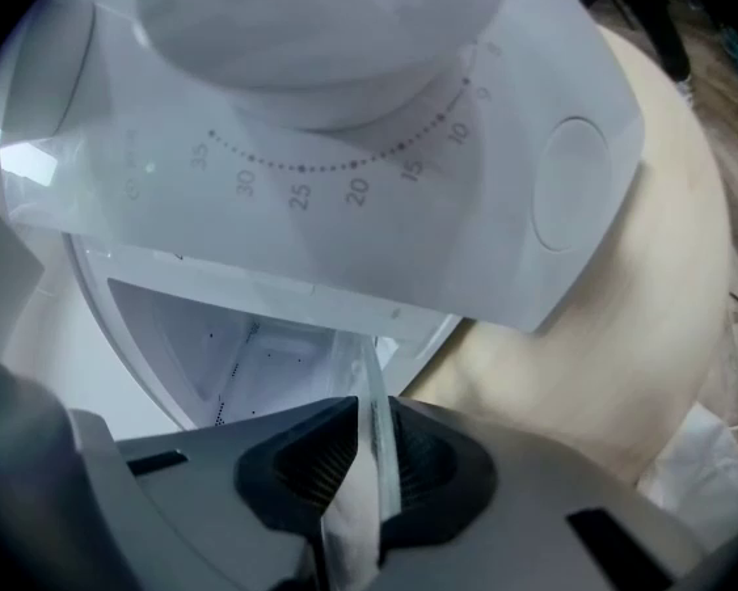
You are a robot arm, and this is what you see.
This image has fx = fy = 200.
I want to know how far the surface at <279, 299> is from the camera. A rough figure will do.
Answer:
0.08 m.
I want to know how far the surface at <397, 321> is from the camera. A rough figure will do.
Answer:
0.10 m.
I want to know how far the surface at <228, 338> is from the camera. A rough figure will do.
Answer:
0.33 m.
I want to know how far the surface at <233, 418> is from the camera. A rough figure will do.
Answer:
0.25 m.
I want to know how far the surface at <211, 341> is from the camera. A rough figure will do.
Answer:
0.28 m.
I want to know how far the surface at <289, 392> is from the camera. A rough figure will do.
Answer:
0.33 m.
